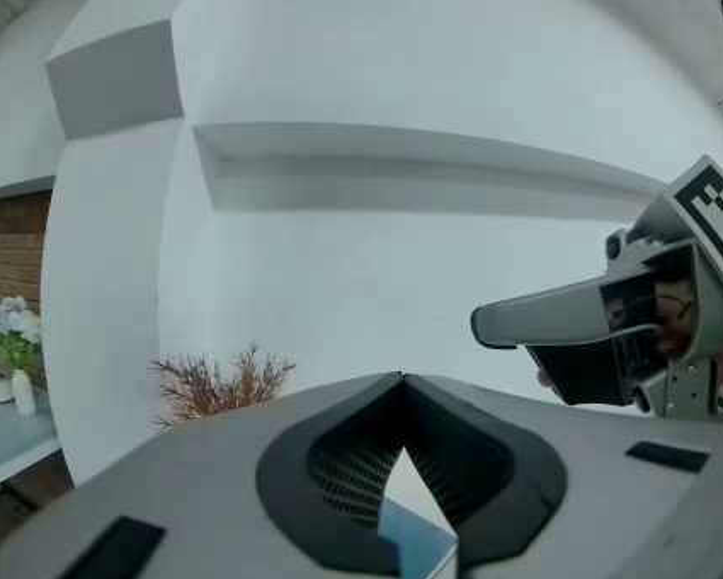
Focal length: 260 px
Find the depth of the spot at pixel 398,82. Answer in m. Reply in plain English. Answer: The range from the camera to the spot at pixel 398,82 is 0.452 metres.
Give an estimate of the distance between the spot at pixel 616,128 and the spot at pixel 305,218. Answer in m. Reply in plain English. Answer: The 3D distance between the spot at pixel 616,128 and the spot at pixel 305,218 comes to 1.044 metres.
what is distance between the spot at pixel 383,251 and the spot at pixel 543,213
Answer in m. Reply in plain English. Answer: The spot at pixel 383,251 and the spot at pixel 543,213 are 0.529 metres apart.
Which of the spot at pixel 518,142 and the spot at pixel 543,213 is at the front, depth-wise? Reply in plain English. Answer: Looking at the spot at pixel 518,142 and the spot at pixel 543,213, what sits nearer the lens is the spot at pixel 518,142.
